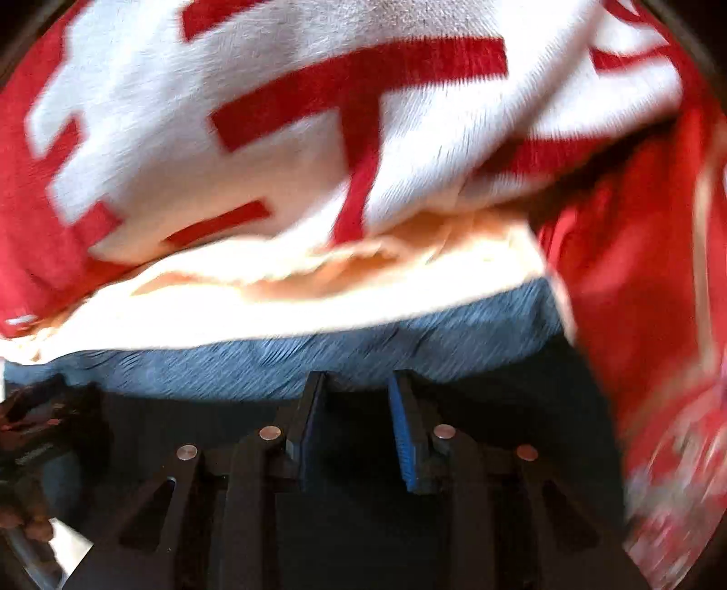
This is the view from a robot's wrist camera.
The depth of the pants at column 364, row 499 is 10.1 centimetres.
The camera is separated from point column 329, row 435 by 11.5 centimetres.
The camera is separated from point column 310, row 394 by 10.3 centimetres.
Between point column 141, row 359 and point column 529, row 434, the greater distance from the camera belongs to point column 141, row 359.
